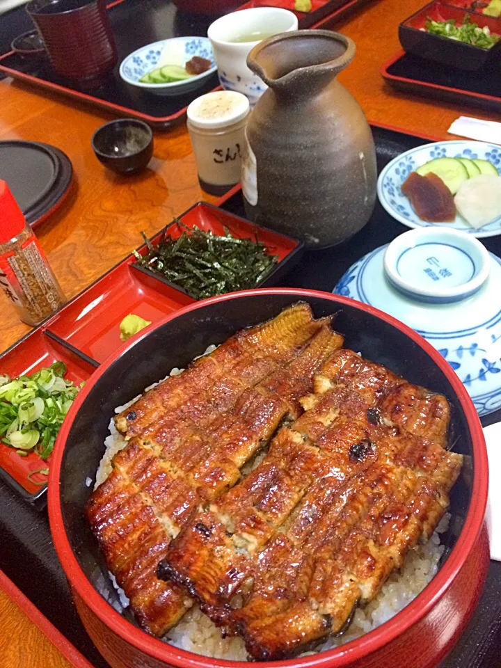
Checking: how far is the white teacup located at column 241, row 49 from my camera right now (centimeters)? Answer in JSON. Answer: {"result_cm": 51.9}
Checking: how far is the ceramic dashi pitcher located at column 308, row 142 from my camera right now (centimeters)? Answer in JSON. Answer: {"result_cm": 43.0}
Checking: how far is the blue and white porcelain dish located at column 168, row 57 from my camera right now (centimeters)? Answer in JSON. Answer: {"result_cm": 70.4}
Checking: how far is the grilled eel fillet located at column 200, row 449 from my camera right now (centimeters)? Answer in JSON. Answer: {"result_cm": 34.3}
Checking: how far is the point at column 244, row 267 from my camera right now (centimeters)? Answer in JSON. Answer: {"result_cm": 46.9}
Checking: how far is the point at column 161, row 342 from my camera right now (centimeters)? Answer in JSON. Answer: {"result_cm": 38.3}
